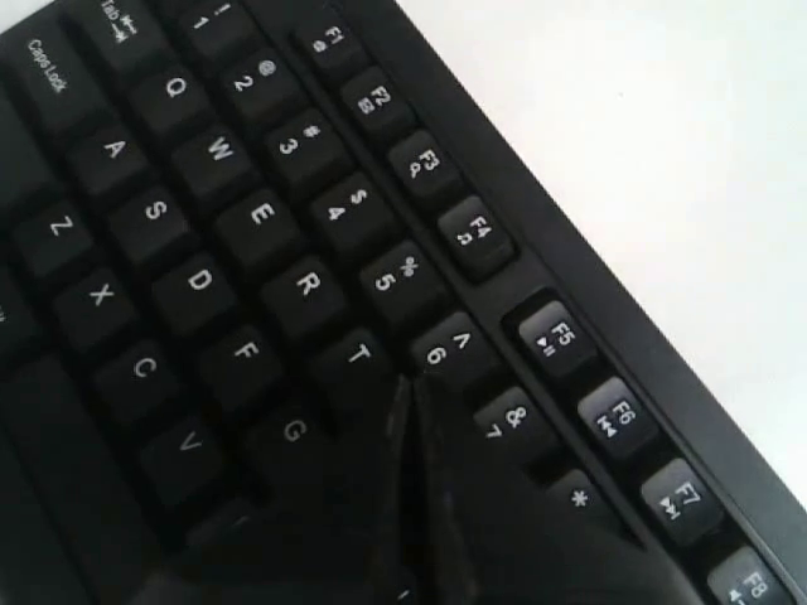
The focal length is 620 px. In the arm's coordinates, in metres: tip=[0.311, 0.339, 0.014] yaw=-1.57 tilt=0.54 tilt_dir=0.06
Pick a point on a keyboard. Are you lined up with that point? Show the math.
Keyboard: pixel (267, 214)
Where the gripper would land: (410, 448)
Error right in the picture ≈ -0.032 m
Error up in the picture ≈ 0.049 m
Picture right, in the arm's axes = (cos(yaw), sin(yaw)) = (cos(-1.57), sin(-1.57)) = (0.001, -1.000)
Picture up, in the arm's axes = (-sin(yaw), cos(yaw)) = (1.000, 0.001)
Move = error right × picture right + error up × picture up = -0.032 × (0.001, -1.000) + 0.049 × (1.000, 0.001) = (0.049, 0.032) m
Target = tip + move = (0.311, 0.339) + (0.049, 0.032) = (0.360, 0.371) m
Distance to move = √(0.049² + 0.032²) = 0.059 m
Lined up (within 0.02 m)? 0.059 ≥ 0.02, so no
